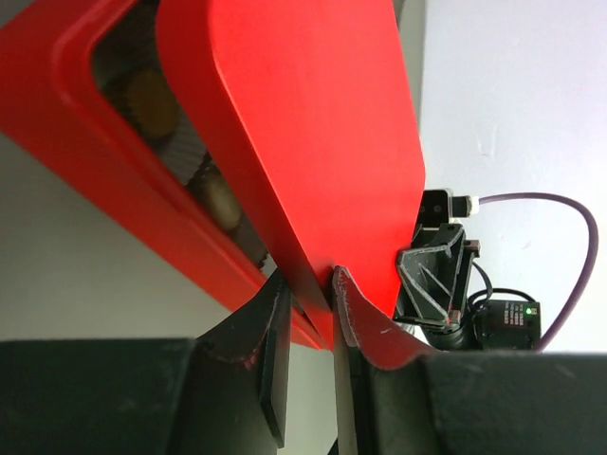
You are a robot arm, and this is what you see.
The extra depth of the surface at column 535, row 36 over the chocolate at column 152, row 100 is 49.9 cm.
The camera is separated from the red lid at column 313, row 142 by 12.6 cm.
Measured from the camera, the surface at column 370, row 79 is 18.8 cm away.
From the lens, the surface at column 101, row 131 is about 10.7 cm away.
The real-world distance between the red lid at column 313, row 142 and the chocolate at column 152, row 100 is approximately 8.1 cm.
The distance between the lens and the surface at column 59, row 127 is 11.1 cm.
The distance of the surface at column 59, row 127 from the surface at column 101, row 131 is about 1.6 cm.
In camera coordinates, the surface at column 351, row 325 has a depth of 8.6 cm.
